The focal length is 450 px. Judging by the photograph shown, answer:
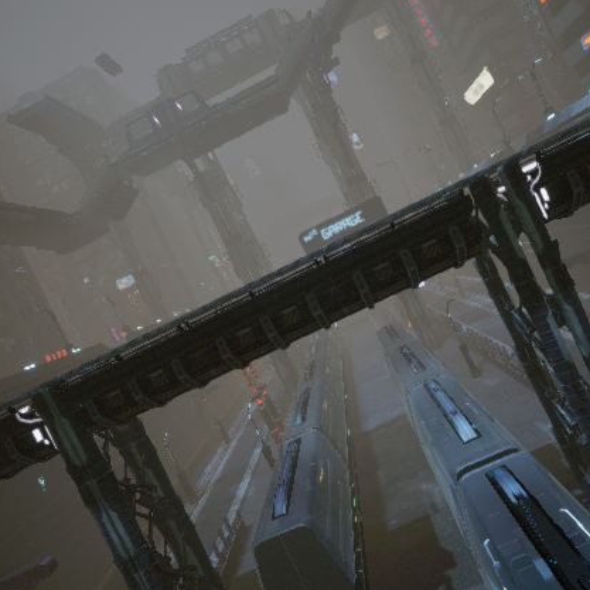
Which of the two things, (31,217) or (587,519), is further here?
(31,217)

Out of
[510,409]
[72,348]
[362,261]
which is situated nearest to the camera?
[362,261]

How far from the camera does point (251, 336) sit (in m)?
12.1

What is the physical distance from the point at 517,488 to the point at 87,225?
47.6 metres

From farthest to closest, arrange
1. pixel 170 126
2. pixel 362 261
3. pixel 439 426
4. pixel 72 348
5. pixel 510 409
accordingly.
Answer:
pixel 170 126, pixel 72 348, pixel 510 409, pixel 439 426, pixel 362 261

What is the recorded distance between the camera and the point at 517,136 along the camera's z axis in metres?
62.8

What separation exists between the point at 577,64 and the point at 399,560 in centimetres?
4408

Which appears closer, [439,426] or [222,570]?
[439,426]

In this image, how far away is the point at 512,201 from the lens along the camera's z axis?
11742mm

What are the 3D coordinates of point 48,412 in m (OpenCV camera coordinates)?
(-6.99, 3.34, 13.15)

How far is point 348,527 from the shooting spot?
17.7 metres

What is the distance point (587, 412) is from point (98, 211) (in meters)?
47.5

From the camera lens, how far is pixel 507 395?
26.5 m

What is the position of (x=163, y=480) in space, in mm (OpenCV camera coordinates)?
(-4510, 6391, 15827)

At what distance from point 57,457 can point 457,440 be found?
84.2 feet

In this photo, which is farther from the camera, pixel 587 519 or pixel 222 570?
pixel 222 570

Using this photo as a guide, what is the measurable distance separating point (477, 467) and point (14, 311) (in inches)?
1957

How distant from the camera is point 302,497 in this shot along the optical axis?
64.1ft

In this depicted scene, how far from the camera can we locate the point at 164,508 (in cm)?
1599

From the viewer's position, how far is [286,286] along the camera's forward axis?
11.6m

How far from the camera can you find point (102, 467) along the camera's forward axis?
13.2 metres

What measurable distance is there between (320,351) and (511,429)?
25480mm

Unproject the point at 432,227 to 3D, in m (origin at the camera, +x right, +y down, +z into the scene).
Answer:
(3.48, -1.72, 11.30)
